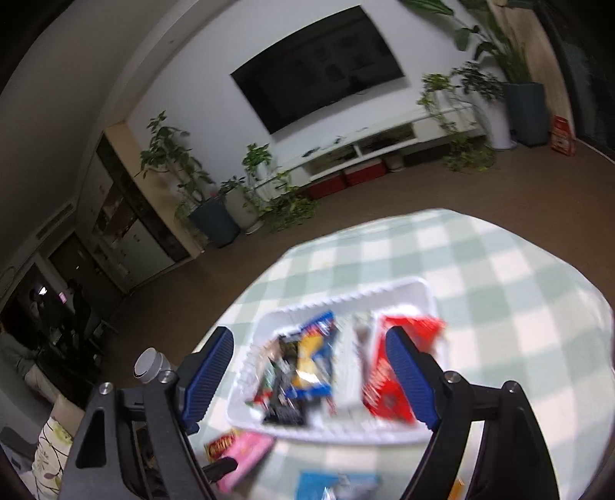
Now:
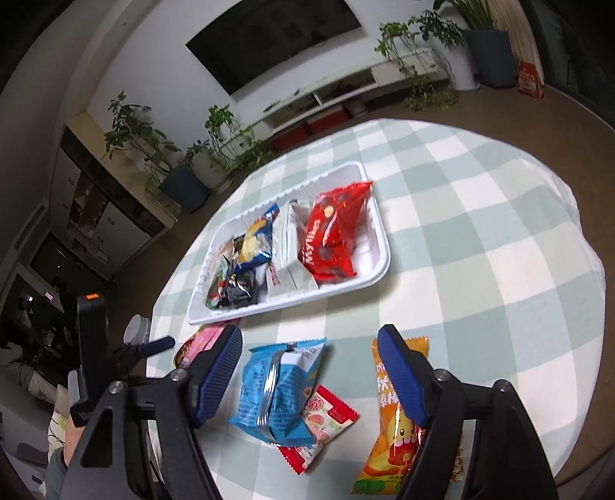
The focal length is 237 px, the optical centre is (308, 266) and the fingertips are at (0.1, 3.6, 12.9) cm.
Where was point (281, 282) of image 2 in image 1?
[338, 415]
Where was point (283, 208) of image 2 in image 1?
[344, 329]
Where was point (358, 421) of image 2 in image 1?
out of view
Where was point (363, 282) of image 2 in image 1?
[421, 435]
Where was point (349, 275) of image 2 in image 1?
[409, 423]
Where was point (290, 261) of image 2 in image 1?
[353, 403]
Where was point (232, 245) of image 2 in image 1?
[279, 347]
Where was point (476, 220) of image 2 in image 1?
[530, 368]
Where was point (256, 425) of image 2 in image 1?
out of view
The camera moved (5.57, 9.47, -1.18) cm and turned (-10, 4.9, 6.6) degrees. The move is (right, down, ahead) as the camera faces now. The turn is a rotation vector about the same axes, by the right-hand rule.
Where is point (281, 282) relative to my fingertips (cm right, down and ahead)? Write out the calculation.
In image 1: (338, 415)
Lens distortion: too large to triangulate
Depth by eye ≈ 24.4 cm
Right of the camera = (x − centre x) × depth ÷ focal length = (281 − 308) × 24.4 ÷ 237 = -2.8 cm
Down from the camera = (y − centre y) × depth ÷ focal length = (282 − 266) × 24.4 ÷ 237 = 1.6 cm
Offset = (right, down, depth) − fingertips = (-2.8, 1.6, 24.4) − (0.1, 3.6, 12.9) = (-2.9, -2.0, 11.5) cm
Is that point where the fingertips would close? no
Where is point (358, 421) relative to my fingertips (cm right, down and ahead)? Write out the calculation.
In image 1: out of view, so can't triangulate
Depth by eye ≈ 15.0 cm
Right of the camera ≈ 3.8 cm
Down from the camera ≈ 11.9 cm
Offset = (right, down, depth) − fingertips = (3.8, 11.9, 15.0) − (0.1, 3.6, 12.9) = (3.7, 8.3, 2.1) cm
Is that point where the fingertips would close? no
